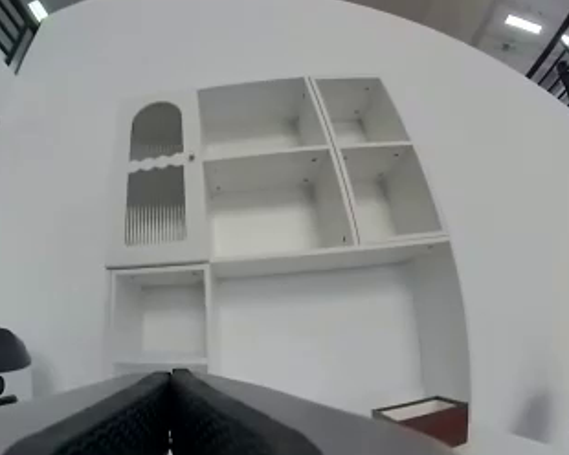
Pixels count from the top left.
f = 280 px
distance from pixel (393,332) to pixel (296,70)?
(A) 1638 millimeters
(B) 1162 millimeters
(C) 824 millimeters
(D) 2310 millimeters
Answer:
(B) 1162 millimeters
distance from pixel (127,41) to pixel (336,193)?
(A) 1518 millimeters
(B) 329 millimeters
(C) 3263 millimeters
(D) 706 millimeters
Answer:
(A) 1518 millimeters
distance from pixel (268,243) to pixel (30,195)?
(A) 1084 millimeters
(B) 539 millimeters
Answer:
(A) 1084 millimeters
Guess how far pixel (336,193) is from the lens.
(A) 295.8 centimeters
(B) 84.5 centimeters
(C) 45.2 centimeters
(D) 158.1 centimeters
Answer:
(B) 84.5 centimeters
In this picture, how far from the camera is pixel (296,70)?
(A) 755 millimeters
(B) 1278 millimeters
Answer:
(B) 1278 millimeters
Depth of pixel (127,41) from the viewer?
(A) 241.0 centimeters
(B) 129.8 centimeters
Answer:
(B) 129.8 centimeters
